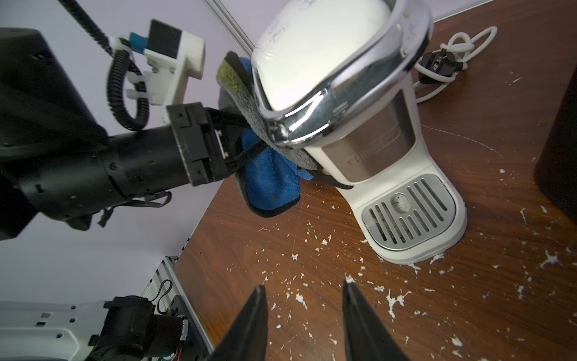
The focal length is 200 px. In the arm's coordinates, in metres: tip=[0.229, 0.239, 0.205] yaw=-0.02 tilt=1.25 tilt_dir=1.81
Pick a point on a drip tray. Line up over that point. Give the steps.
Drip tray: pixel (409, 215)
Going straight down, the gripper lands at: (408, 335)
Error right in the picture ≈ 0.043 m
Error up in the picture ≈ 0.108 m
Picture right, in the arm's axes = (cos(yaw), sin(yaw)) = (cos(-0.02), sin(-0.02)) = (1.000, -0.020)
Picture up, in the arm's axes = (-sin(yaw), cos(yaw)) = (0.020, 1.000)
Move = error right * picture right + error up * picture up = 0.043 * (1.000, -0.020) + 0.108 * (0.020, 1.000) = (0.045, 0.107) m
Goal = tip + move = (0.229, 0.239) + (0.045, 0.107) = (0.274, 0.346) m
Length of the move = sqrt(0.045^2 + 0.107^2) = 0.116 m
Lined up to begin with (within 0.02 m)? 0.116 >= 0.02, so no
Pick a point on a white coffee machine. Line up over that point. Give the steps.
White coffee machine: pixel (322, 47)
Going straight down, the gripper lands at: (408, 335)
Error right in the picture ≈ 0.048 m, after correcting for the viewing angle (in raw pixels, the point is left of the landing spot)
Error up in the picture ≈ 0.114 m
Picture right, in the arm's axes = (cos(yaw), sin(yaw)) = (cos(-0.02), sin(-0.02)) = (1.000, -0.020)
Picture up, in the arm's axes = (-sin(yaw), cos(yaw)) = (0.020, 1.000)
Move = error right * picture right + error up * picture up = 0.048 * (1.000, -0.020) + 0.114 * (0.020, 1.000) = (0.050, 0.113) m
Goal = tip + move = (0.229, 0.239) + (0.050, 0.113) = (0.279, 0.352) m
Length of the move = sqrt(0.050^2 + 0.113^2) = 0.124 m
Lined up to begin with (within 0.02 m)? 0.124 >= 0.02, so no
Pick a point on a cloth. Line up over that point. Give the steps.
Cloth: pixel (271, 184)
Going straight down, the gripper lands at: (408, 335)
Error right in the picture ≈ -0.072 m
Error up in the picture ≈ 0.128 m
Picture right, in the arm's axes = (cos(yaw), sin(yaw)) = (cos(-0.02), sin(-0.02)) = (1.000, -0.020)
Picture up, in the arm's axes = (-sin(yaw), cos(yaw)) = (0.020, 1.000)
Move = error right * picture right + error up * picture up = -0.072 * (1.000, -0.020) + 0.128 * (0.020, 1.000) = (-0.069, 0.129) m
Goal = tip + move = (0.229, 0.239) + (-0.069, 0.129) = (0.160, 0.368) m
Length of the move = sqrt((-0.069)^2 + 0.129^2) = 0.146 m
Lined up to begin with (within 0.02 m)? 0.146 >= 0.02, so no
